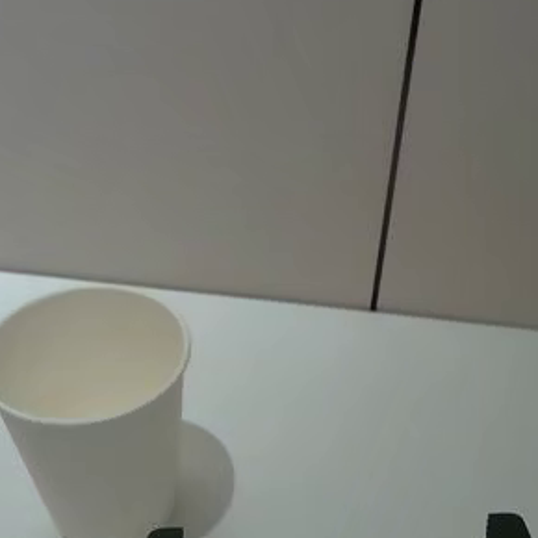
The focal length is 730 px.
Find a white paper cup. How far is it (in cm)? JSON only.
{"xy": [82, 370], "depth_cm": 35.6}
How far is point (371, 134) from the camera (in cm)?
43.0
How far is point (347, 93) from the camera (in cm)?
41.5
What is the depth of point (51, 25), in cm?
40.5
